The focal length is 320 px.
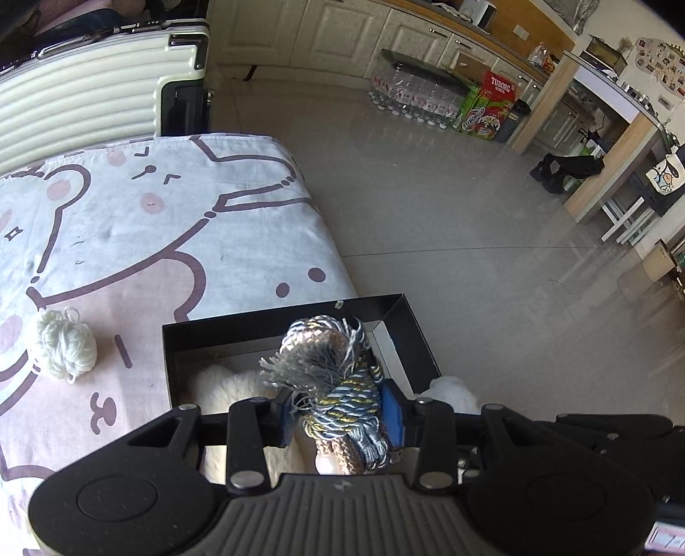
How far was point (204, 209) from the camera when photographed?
13.52 inches

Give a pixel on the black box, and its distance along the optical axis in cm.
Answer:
(398, 329), 28.3 cm

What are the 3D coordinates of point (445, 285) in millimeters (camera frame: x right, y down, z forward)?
(223, -56, 655)

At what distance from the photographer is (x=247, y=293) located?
30.2 cm

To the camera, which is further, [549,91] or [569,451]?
[549,91]

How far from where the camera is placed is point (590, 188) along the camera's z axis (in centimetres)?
109.9

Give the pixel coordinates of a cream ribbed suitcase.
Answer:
(86, 99)

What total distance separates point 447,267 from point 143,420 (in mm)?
647

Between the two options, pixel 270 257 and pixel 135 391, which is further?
pixel 270 257

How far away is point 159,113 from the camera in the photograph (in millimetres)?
358

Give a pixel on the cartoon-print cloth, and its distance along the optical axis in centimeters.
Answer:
(150,223), 31.0 centimeters

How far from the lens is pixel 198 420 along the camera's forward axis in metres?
0.088

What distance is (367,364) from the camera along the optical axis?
13.7cm

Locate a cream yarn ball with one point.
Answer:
[62,347]

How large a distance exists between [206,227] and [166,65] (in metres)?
0.271

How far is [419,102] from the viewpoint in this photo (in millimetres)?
1080

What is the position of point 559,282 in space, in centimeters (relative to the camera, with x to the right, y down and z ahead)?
(69.6, -9.3, 84.2)

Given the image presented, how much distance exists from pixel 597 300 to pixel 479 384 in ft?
2.572

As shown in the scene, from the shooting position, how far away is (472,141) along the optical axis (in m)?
1.264

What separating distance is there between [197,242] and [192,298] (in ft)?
0.235

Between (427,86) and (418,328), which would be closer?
(418,328)
